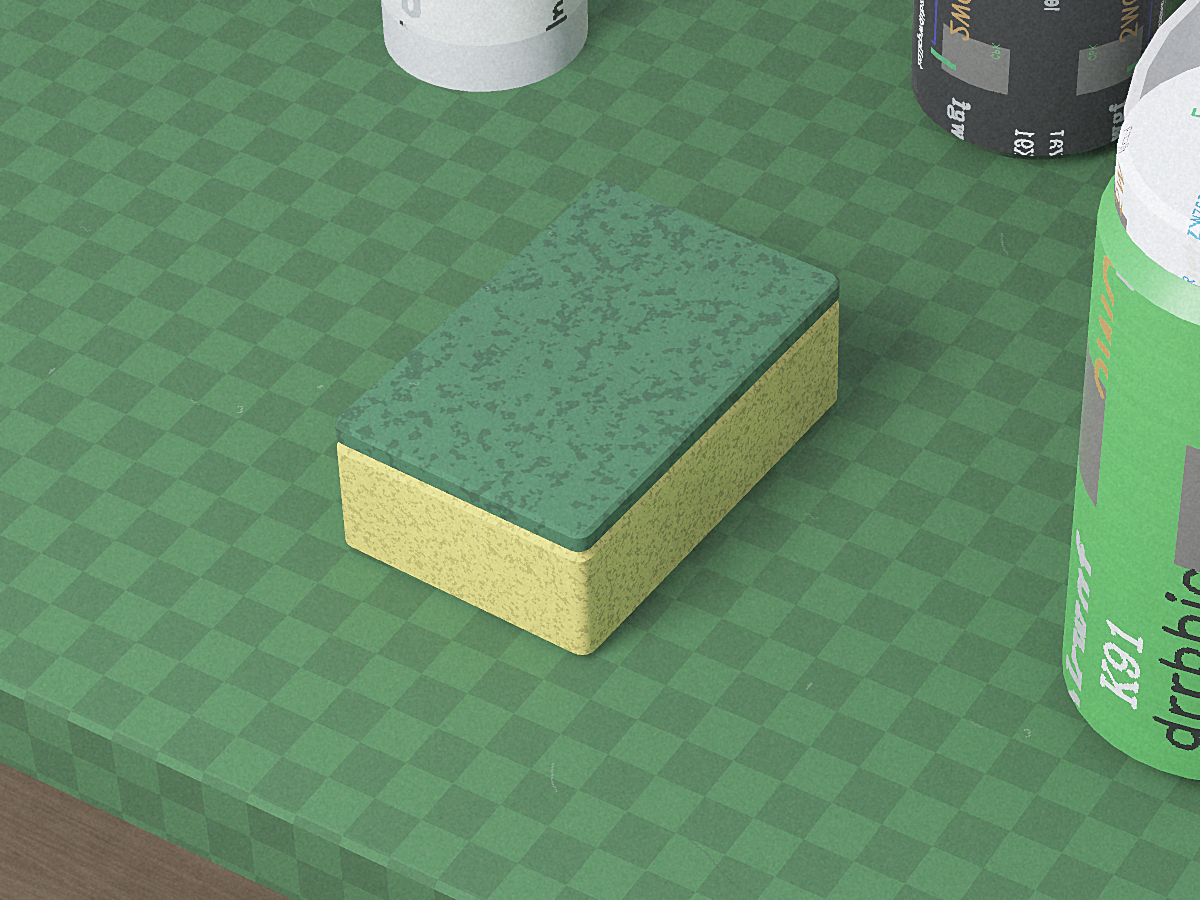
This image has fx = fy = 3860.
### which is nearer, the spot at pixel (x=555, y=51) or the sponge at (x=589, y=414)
The sponge at (x=589, y=414)

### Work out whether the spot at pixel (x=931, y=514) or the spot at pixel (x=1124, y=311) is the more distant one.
The spot at pixel (x=931, y=514)

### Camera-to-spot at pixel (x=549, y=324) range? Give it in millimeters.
893 mm

